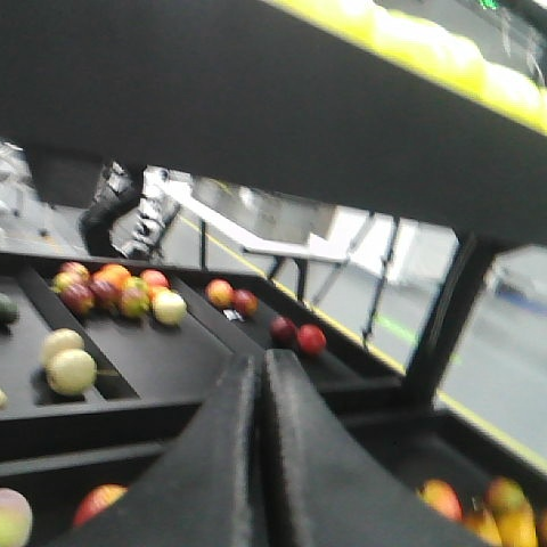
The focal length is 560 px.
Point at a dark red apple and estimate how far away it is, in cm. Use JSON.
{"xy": [105, 291], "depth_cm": 136.6}
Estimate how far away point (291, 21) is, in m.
0.315
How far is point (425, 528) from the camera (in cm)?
6.1
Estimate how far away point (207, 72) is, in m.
0.301
